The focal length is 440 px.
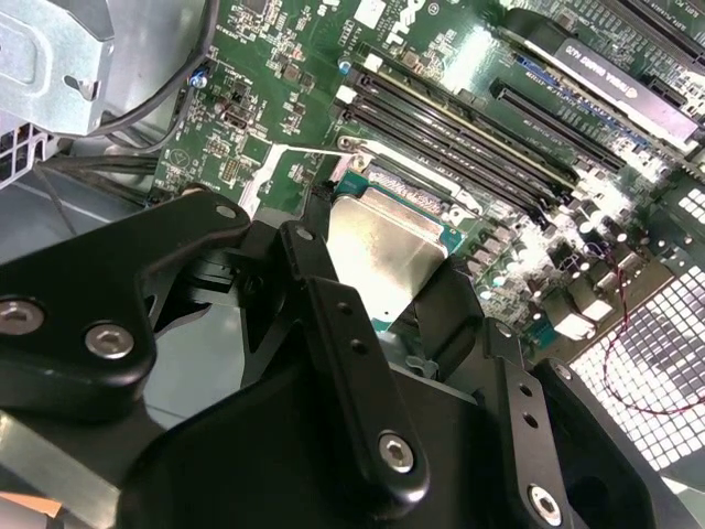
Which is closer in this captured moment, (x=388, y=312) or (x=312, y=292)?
(x=312, y=292)

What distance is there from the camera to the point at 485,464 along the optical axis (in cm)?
8.0

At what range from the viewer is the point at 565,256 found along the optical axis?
295 millimetres

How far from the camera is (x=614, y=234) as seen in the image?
281mm

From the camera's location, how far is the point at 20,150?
238 millimetres

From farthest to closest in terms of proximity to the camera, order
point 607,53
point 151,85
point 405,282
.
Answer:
1. point 151,85
2. point 607,53
3. point 405,282

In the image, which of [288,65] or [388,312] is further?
[288,65]

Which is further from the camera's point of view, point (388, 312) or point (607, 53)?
point (607, 53)

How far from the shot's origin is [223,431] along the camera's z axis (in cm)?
6.4

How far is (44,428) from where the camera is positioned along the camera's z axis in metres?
0.06

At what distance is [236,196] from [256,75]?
0.254 ft

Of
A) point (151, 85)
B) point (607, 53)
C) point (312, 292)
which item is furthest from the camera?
point (151, 85)

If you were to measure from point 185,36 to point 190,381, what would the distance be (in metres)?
0.19

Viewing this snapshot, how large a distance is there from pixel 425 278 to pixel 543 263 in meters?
0.18

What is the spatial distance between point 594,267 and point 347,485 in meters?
0.29

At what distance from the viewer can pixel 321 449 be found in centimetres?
6.9

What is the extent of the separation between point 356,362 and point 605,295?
0.27 m

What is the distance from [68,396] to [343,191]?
102 millimetres

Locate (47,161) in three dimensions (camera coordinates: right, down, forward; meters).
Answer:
(-0.189, -0.062, 0.269)

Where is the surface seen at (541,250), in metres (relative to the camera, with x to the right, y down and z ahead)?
(0.131, -0.007, 0.298)

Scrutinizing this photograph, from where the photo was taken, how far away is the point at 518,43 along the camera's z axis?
18.9 cm

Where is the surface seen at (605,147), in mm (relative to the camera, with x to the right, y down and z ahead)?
(149, -67, 254)

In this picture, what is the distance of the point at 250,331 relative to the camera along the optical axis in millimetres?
112
